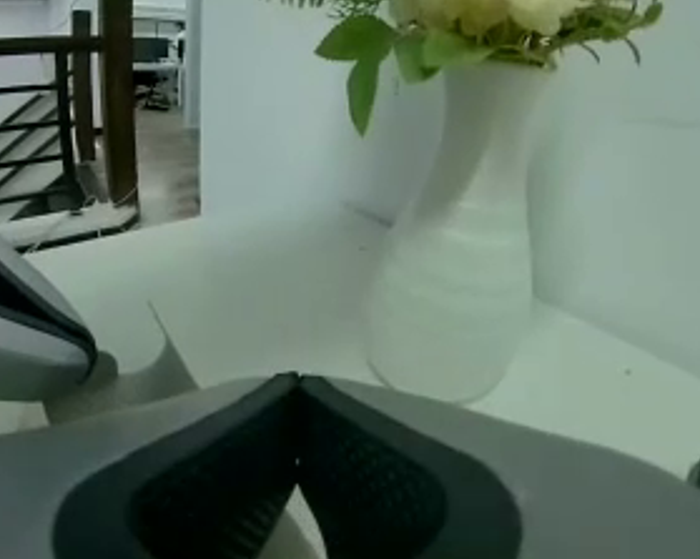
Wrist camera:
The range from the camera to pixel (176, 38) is 378 cm.
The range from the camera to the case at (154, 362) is 24 cm.
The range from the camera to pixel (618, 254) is 30 cm.
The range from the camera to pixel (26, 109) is 160 cm.
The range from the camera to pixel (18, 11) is 351 cm.
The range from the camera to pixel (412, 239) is 20 cm.
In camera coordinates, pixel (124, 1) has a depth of 119 cm.
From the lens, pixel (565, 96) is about 28 cm away.
